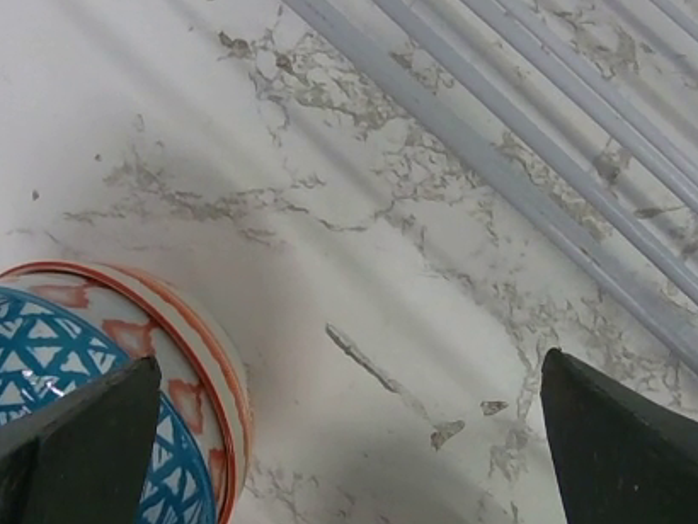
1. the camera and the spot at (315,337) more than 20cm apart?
yes
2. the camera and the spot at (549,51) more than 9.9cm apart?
yes
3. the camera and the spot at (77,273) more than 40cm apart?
no
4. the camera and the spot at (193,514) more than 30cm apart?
no
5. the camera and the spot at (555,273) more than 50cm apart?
no
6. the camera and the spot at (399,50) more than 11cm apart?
yes
